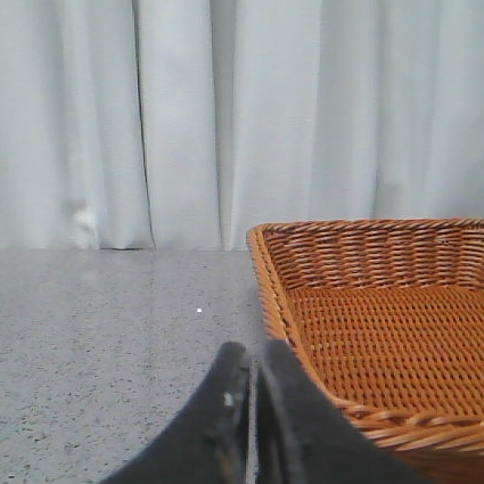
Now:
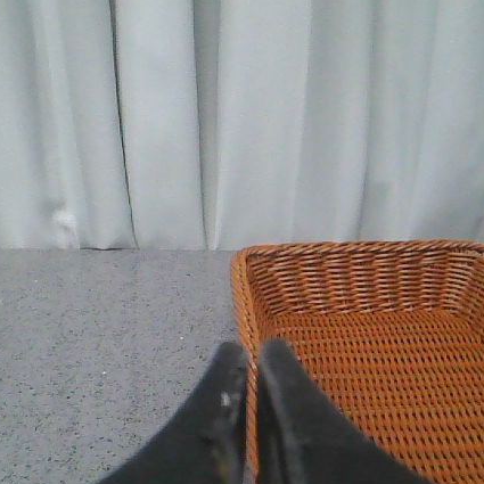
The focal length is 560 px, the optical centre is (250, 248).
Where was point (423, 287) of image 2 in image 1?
[438, 265]
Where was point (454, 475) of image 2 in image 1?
[478, 402]
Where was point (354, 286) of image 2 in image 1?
[369, 263]
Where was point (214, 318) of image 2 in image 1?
[231, 297]
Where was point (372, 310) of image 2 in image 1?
[389, 286]
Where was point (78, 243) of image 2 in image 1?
[97, 243]
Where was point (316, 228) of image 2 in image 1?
hidden
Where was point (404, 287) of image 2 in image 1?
[420, 264]
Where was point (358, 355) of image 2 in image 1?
[375, 318]
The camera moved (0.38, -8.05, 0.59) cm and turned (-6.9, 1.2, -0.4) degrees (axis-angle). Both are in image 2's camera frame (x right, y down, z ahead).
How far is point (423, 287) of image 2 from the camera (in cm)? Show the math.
Match in image 1: (438, 265)
Lens distortion: small
With the camera's turn undone = (438, 265) rotated by (6.9, -1.2, 0.4) degrees = (426, 199)
Shift in y = 199 - 287 = -88 px
Pixels from centre = 199 - 248 = -49 px
Depth = (focal length × move down - pixels from centre × move ahead) / shift = (560 × (-8.05) - (-49) × 0.59) / (-88) = (-4508 - (-28.91)) / (-88) = -4479.09 / (-88) = 50.9 cm
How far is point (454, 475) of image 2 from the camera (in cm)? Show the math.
Match in image 1: (478, 402)
Lens distortion: small
With the camera's turn undone = (478, 402) rotated by (6.9, -1.2, 0.4) degrees = (458, 332)
Shift in y = 332 - 475 = -143 px
Pixels from centre = 332 - 248 = 84 px
Depth = (focal length × move down - pixels from centre × move ahead) / shift = (560 × (-8.05) - 84 × 0.59) / (-143) = (-4508 - 49.56) / (-143) = -4557.56 / (-143) = 31.9 cm
